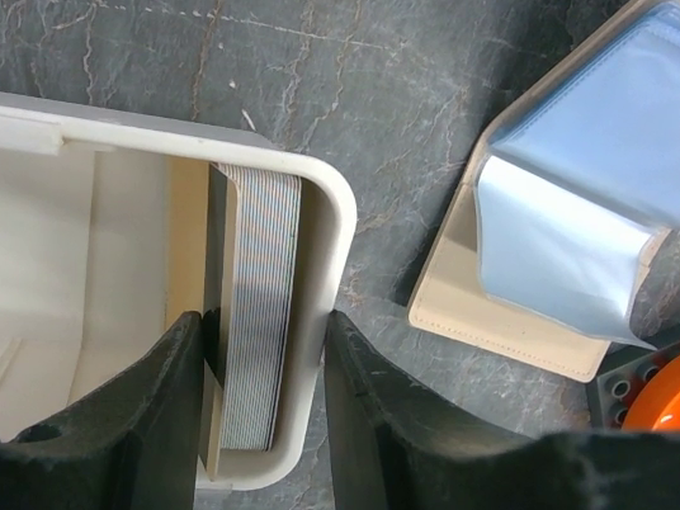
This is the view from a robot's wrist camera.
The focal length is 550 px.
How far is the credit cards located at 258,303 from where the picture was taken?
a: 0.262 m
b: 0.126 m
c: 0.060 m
b
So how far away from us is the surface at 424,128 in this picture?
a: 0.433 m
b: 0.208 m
b
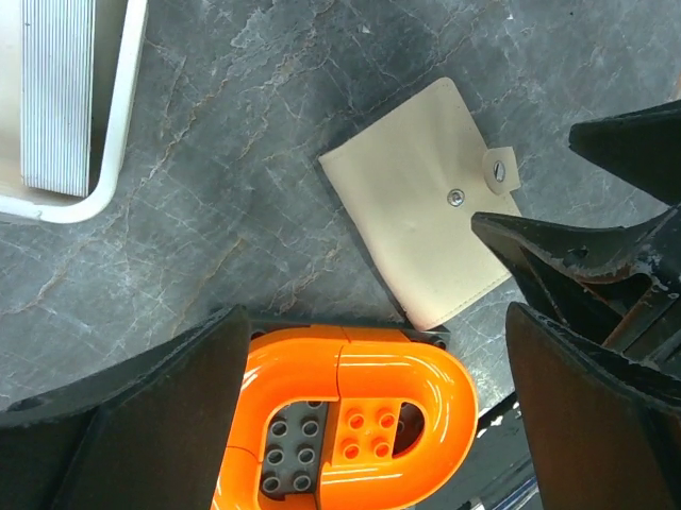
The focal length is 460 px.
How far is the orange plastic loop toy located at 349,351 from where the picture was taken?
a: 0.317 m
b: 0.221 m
b
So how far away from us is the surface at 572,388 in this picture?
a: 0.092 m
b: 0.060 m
a
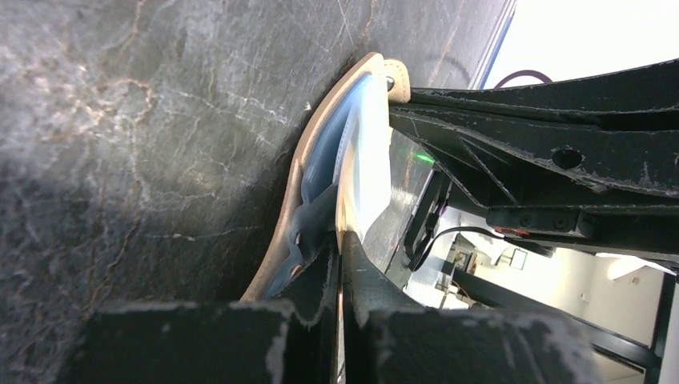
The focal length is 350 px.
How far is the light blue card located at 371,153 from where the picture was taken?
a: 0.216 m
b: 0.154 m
b
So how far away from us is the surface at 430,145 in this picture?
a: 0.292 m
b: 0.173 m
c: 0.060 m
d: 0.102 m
b
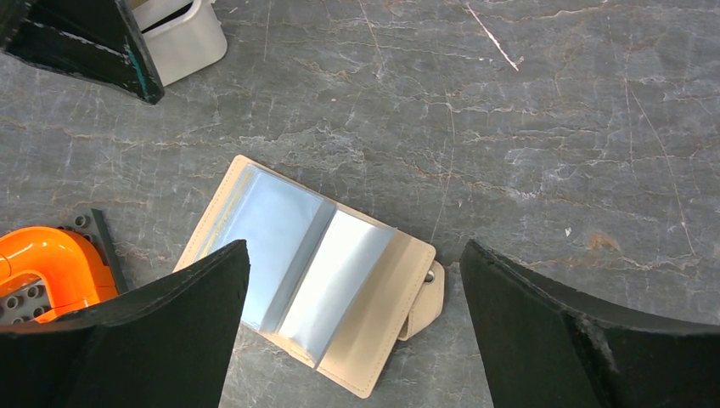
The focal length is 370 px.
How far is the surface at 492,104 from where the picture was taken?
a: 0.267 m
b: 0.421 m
a
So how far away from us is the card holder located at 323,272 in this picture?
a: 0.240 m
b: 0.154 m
a
